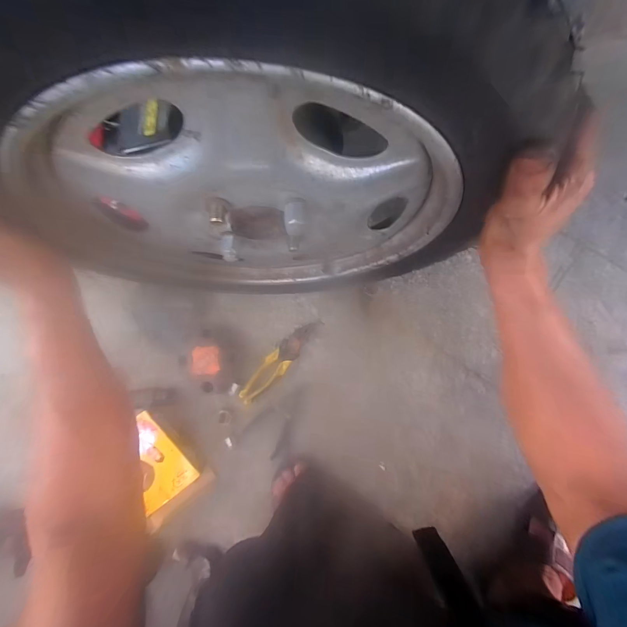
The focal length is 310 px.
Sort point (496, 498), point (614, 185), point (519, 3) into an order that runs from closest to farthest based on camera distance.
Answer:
point (519, 3) < point (496, 498) < point (614, 185)

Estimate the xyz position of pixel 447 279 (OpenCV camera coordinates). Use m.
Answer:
(0.244, -0.062, 0.560)

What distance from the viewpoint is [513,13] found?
11.9 centimetres

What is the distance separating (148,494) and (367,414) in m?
0.43

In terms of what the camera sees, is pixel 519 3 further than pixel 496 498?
No

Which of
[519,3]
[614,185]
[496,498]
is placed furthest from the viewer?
[614,185]

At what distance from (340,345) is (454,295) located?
9.00 inches

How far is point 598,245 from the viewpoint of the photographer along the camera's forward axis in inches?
22.04

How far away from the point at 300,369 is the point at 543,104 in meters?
0.51

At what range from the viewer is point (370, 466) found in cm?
56.5

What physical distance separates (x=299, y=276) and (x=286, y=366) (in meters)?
0.18

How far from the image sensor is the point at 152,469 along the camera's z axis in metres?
0.57

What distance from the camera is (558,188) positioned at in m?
0.22

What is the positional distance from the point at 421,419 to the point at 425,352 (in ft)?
0.40

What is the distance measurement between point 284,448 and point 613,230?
723mm

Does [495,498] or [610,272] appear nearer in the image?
[495,498]

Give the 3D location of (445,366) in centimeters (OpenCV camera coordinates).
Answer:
(24.0, 9.7, 56.2)

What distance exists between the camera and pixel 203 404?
60.6 centimetres

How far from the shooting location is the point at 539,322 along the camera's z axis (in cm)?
26.8

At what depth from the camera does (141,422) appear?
563 millimetres

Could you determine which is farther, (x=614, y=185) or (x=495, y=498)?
(x=614, y=185)

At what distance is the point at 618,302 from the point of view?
0.55m

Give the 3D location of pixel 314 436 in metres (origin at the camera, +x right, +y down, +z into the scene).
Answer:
(0.002, 0.234, 0.587)
